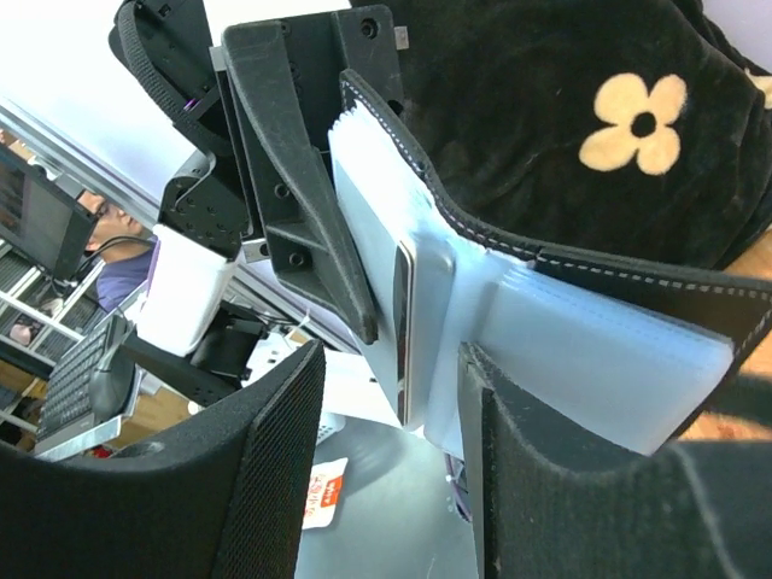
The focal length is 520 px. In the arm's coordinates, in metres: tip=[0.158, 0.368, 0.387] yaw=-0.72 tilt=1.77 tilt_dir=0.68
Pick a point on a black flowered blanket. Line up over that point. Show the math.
Black flowered blanket: at (614, 139)
Spot straight below the gripper: (409, 369)
Gap right in the image ≈ 0.103 m
Gap up in the image ≈ 0.324 m
Image right, in the arm's axes = (cos(yaw), sin(yaw)) = (cos(-0.72), sin(-0.72)) = (0.752, -0.659)
Image up, in the arm's axes = (-sin(yaw), cos(yaw)) = (0.659, 0.752)
Move = gap right × image right + gap up × image up = 0.103 × (0.752, -0.659) + 0.324 × (0.659, 0.752) = (0.291, 0.176) m
New position = tip + move = (0.158, 0.368) + (0.291, 0.176) = (0.449, 0.544) m
Distance to move = √(0.291² + 0.176²) = 0.340 m
Already lined up (within 0.02 m)? 0.340 ≥ 0.02, so no
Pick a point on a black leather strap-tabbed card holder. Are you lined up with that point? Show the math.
Black leather strap-tabbed card holder: at (731, 304)
Spot straight below the gripper: (409, 369)
Gap right in the image ≈ 0.079 m
Gap up in the image ≈ -0.014 m, ignoring height (the point only appears above the landing spot because of the viewpoint)
Image right, in the arm's axes = (cos(yaw), sin(yaw)) = (cos(-0.72), sin(-0.72)) = (0.752, -0.659)
Image up, in the arm's axes = (-sin(yaw), cos(yaw)) = (0.659, 0.752)
Move = gap right × image right + gap up × image up = 0.079 × (0.752, -0.659) + (-0.014) × (0.659, 0.752) = (0.050, -0.063) m
New position = tip + move = (0.158, 0.368) + (0.050, -0.063) = (0.208, 0.305) m
Distance to move = √(0.050² + (-0.063)²) = 0.080 m
Lined up (within 0.02 m)? 0.080 ≥ 0.02, so no
